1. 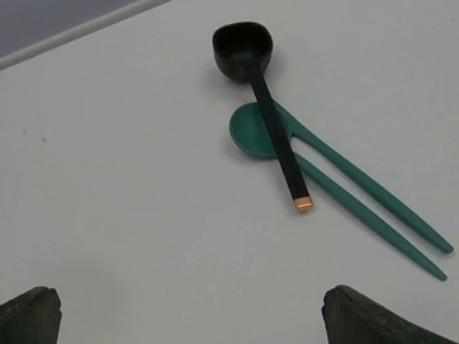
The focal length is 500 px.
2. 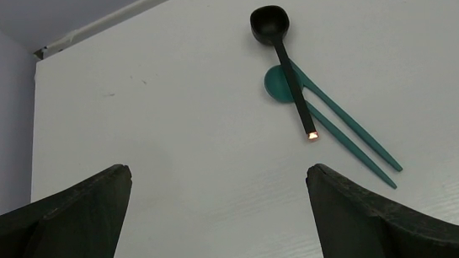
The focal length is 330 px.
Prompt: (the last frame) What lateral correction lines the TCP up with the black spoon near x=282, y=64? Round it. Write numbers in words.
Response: Right seven centimetres.

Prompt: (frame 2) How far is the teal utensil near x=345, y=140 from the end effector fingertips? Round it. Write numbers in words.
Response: Twenty-one centimetres.

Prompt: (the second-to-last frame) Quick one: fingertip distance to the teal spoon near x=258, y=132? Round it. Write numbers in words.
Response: Twenty-one centimetres.

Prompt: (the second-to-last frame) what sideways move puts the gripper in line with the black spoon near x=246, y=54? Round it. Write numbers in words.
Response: Right four centimetres.

